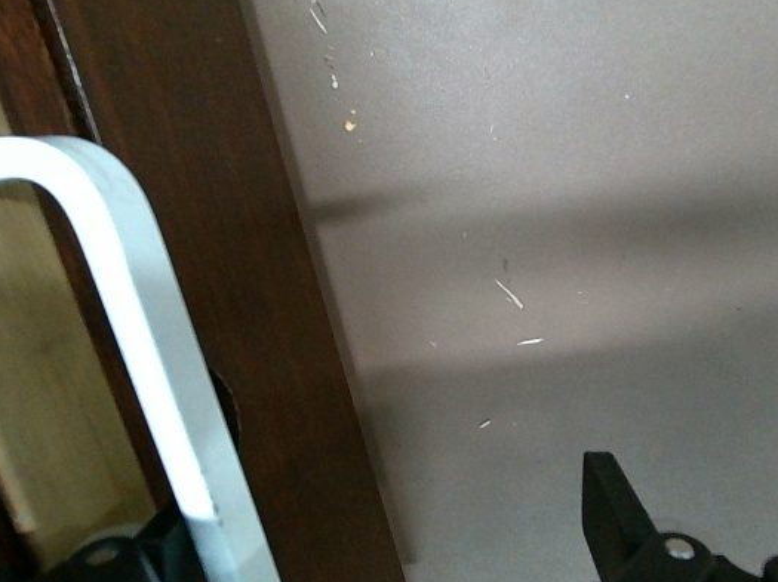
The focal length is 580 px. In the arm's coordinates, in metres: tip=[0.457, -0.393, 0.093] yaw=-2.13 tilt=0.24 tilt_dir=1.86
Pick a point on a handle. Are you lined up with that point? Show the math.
Handle: pixel (113, 317)
Where the gripper would land: (462, 328)
Offset right in the picture ~ -0.044 m
Offset up in the picture ~ 0.063 m
Picture right, in the arm's axes = (cos(yaw), sin(yaw)) = (cos(-2.13), sin(-2.13)) = (-0.531, -0.848)
Picture up, in the arm's axes = (-sin(yaw), cos(yaw)) = (0.848, -0.531)
Move = offset right * picture right + offset up * picture up = -0.044 * (-0.531, -0.848) + 0.063 * (0.848, -0.531) = (0.077, 0.004) m
Goal = tip + move = (0.457, -0.393) + (0.077, 0.004) = (0.534, -0.389) m
Distance to move = sqrt(0.077**2 + 0.004**2) = 0.077 m
Lined up (within 0.02 m)? 0.077 >= 0.02, so no
